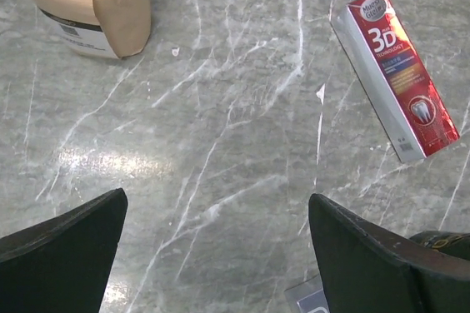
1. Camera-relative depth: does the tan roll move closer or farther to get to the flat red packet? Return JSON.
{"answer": "farther"}
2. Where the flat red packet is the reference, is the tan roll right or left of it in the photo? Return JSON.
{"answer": "left"}
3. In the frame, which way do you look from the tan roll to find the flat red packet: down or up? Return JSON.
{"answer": "down"}
